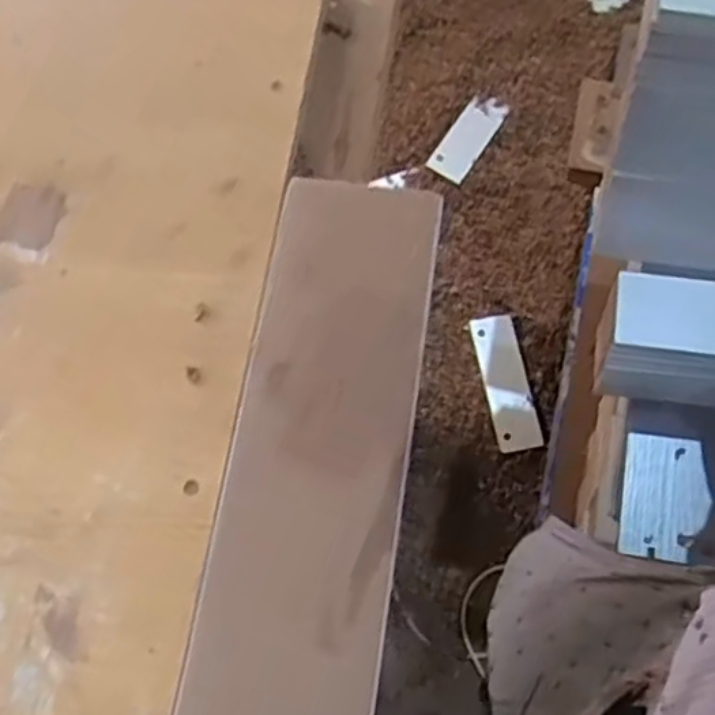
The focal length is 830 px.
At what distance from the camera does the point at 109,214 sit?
0.54 metres

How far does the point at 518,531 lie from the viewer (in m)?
1.54

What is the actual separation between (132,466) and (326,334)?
0.424 feet

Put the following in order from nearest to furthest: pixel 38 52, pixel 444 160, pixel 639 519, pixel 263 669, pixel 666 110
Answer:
pixel 263 669 < pixel 38 52 < pixel 666 110 < pixel 639 519 < pixel 444 160

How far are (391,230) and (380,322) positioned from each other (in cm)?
6.3

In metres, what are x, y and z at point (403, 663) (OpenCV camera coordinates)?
(0.083, 0.546, 1.444)

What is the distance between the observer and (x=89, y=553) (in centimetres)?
45.4

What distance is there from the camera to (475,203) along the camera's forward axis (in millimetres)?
1804

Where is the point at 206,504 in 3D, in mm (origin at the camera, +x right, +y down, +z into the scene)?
(-81, 80, 458)

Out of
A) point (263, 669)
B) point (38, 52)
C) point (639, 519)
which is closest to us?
point (263, 669)

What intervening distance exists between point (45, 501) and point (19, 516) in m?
0.01

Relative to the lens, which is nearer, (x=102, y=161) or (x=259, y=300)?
(x=259, y=300)

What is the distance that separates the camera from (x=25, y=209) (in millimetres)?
548

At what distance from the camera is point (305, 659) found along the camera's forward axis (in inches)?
16.44

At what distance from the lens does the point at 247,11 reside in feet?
1.92

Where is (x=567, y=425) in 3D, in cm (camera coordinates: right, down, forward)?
(37.5, 12.2, 144.1)

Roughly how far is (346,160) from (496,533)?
1.12 m

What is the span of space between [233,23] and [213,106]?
6.3 cm

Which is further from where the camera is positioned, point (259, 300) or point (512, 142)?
point (512, 142)

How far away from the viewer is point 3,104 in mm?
579

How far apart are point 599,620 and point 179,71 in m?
0.50

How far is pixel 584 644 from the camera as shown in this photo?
2.019 ft

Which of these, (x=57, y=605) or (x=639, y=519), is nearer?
(x=57, y=605)
